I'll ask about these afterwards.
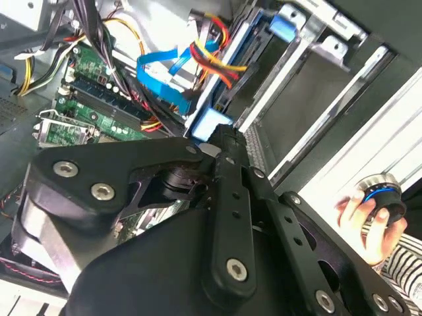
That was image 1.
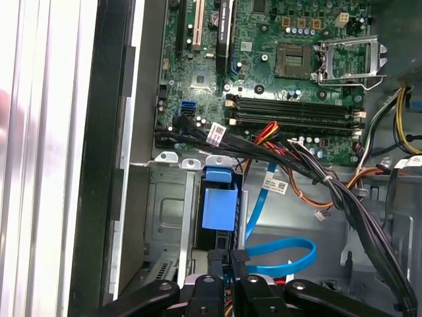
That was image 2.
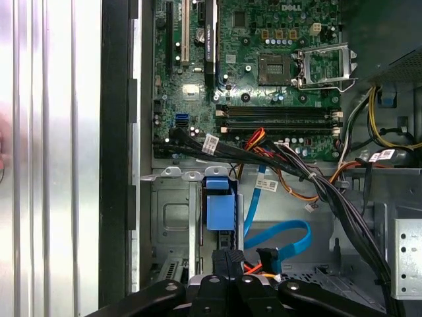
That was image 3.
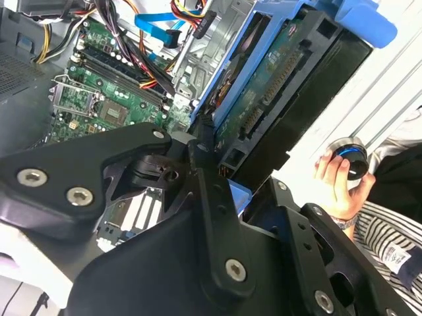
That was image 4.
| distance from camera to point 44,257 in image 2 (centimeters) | 33.2 |
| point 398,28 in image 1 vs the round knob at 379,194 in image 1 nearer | point 398,28 in image 1 |
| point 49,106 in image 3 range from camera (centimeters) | 35.7 |
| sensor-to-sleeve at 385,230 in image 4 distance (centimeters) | 68.3 |
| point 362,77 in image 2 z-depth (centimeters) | 28.8 |
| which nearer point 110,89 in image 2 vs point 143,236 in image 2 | point 110,89 in image 2 |
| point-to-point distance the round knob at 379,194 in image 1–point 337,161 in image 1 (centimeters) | 7.8 |
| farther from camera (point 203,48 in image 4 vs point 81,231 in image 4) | point 203,48 in image 4 |
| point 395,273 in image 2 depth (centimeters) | 19.4 |
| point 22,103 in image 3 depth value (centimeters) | 35.7 |
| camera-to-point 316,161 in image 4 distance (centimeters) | 50.3 |
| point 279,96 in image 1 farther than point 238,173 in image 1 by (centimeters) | 22.5 |
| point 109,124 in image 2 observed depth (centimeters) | 15.5 |
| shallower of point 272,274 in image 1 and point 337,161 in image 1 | point 272,274 in image 1 |
